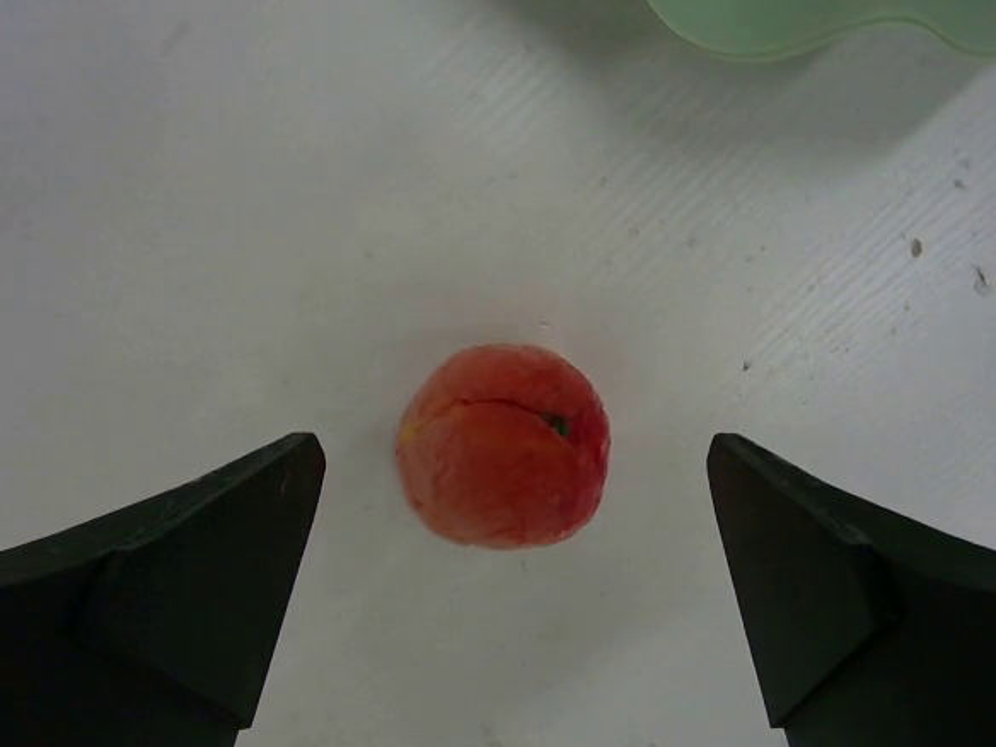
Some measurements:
Distance the end effector must still advance to come level with the peach?
16 mm.
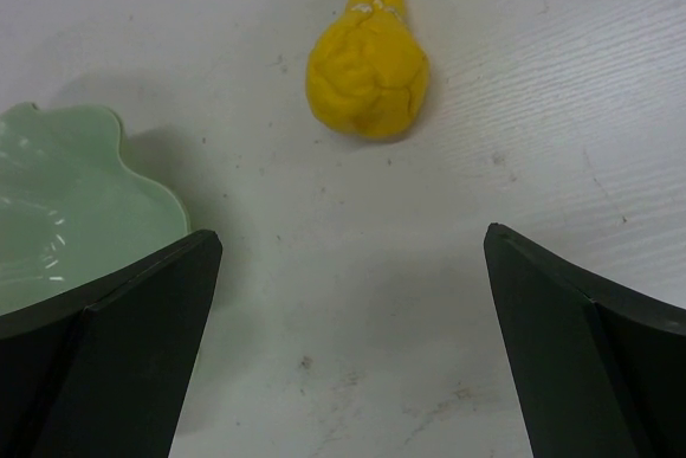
Distance the end effector must still advance to come level with the yellow pear?
A: 88 mm B: 166 mm
A: 88 mm
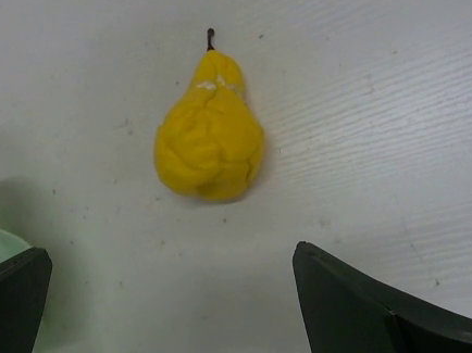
Distance the end effector must still advance to come level with the pear?
A: 36 mm B: 77 mm C: 17 mm D: 8 mm
B: 77 mm
